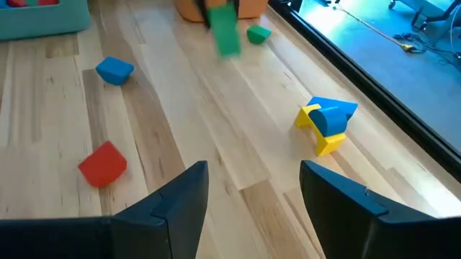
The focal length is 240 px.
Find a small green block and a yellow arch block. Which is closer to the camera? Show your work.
Small green block: pixel (258, 33), depth ≈ 42.2 cm
Yellow arch block: pixel (328, 143), depth ≈ 27.7 cm
Compare the depths: 27.7 < 42.2
Closer to the camera: yellow arch block
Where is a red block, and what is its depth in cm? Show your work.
Position in the image: (103, 166)
Edges: (92, 154), (114, 179)
Apparent span = sqrt((114 - 92)^2 + (179 - 154)^2) = 33 px
Physical span ≈ 3.3 cm
Distance from the camera = focal length * physical span / apparent span = 240 * 3.3 / 33 = 24.0 cm
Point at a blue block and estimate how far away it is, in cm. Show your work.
Position in the image: (114, 69)
Edges: (97, 65), (128, 76)
Apparent span = sqrt((128 - 97)^2 + (76 - 65)^2) = 33 px
Physical span ≈ 4.2 cm
Distance from the camera = focal length * physical span / apparent span = 240 * 4.2 / 33 = 30.5 cm
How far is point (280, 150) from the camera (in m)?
0.295
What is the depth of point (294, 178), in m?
0.273
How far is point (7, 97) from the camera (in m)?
0.285
